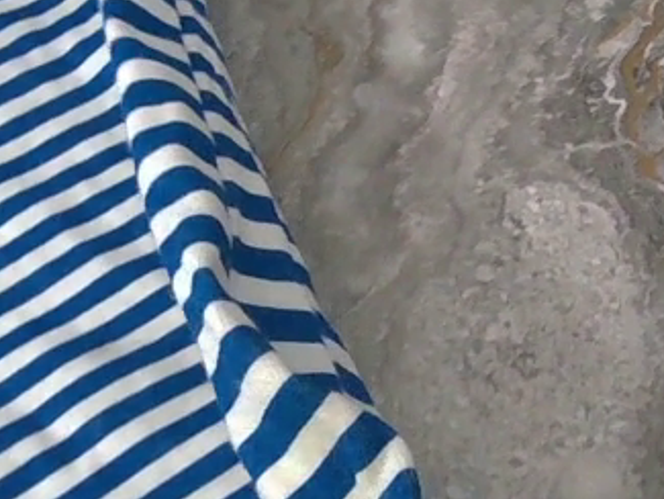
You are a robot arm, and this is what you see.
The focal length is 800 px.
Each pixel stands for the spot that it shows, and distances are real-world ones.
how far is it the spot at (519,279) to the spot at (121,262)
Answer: roughly 3.3 inches
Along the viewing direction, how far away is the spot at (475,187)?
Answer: roughly 6.9 inches
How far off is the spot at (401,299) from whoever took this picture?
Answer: roughly 6.6 inches
